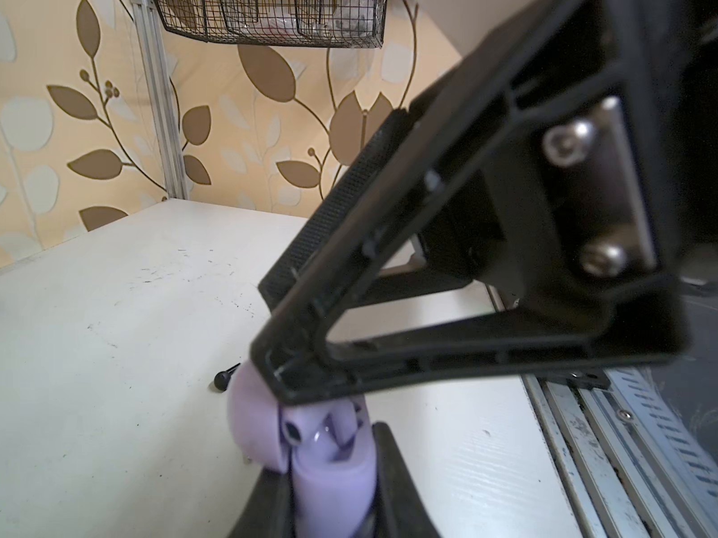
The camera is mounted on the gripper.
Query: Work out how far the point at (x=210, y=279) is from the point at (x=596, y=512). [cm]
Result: approx. 46.2 cm
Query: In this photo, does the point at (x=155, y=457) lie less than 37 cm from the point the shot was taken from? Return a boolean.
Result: true
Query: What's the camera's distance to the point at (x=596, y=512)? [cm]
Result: approx. 23.6 cm
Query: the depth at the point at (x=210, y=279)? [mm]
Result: approx. 425 mm
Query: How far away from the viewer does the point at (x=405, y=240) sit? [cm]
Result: approx. 5.6 cm
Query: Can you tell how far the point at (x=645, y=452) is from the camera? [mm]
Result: approx. 276 mm
